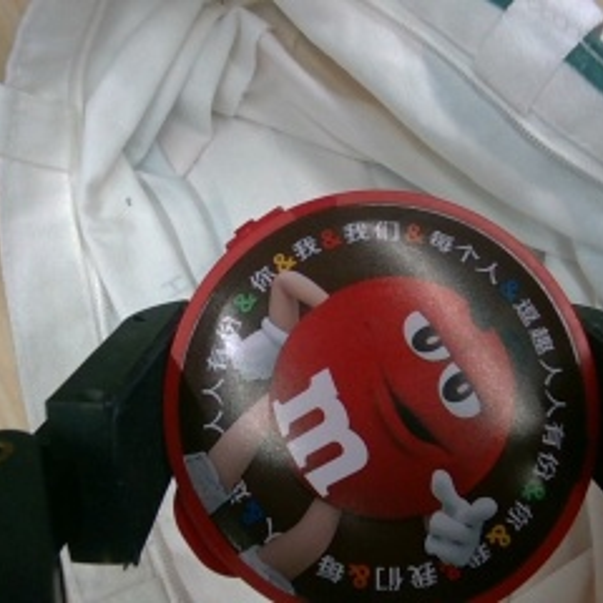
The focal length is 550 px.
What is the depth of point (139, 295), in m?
0.211
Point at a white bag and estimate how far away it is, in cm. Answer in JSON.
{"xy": [184, 114], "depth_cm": 23.8}
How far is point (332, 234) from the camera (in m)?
0.079
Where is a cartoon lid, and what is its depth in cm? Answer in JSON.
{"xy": [380, 393], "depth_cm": 7.7}
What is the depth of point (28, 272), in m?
0.199
